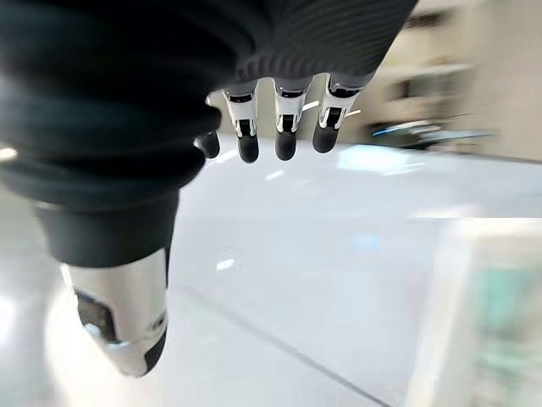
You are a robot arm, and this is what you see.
1. How far would I have to move to get from the spot at x=76, y=32 to the spot at x=288, y=95 in a straight line (metres)? Tell me briefly.
Around 0.127m.
2. Say whether the spot at x=70, y=27 sits closer to the lens than the spot at x=162, y=208 does. Answer yes or no.
yes
3. Now determine: the spot at x=357, y=44 or the spot at x=288, y=95, which is farther from the camera? Answer in a sentence.
The spot at x=288, y=95 sits farther back.
4. Compute the depth of the spot at x=134, y=303 in camera coordinates. (Unit: metres) Tell me briefly.
About 0.071m from the camera.
5. Depth reading at the spot at x=183, y=137 (metres)? Answer in a sentence.
I'd estimate 0.060m.
6. For this image, determine the depth of the spot at x=76, y=32. (Unit: metres) Tell me briefly.
Roughly 0.040m from the viewpoint.
7. Say how far the spot at x=183, y=137 is from the spot at x=162, y=208. (Unit: metres) Answer in a sentence.
I get 0.017m.
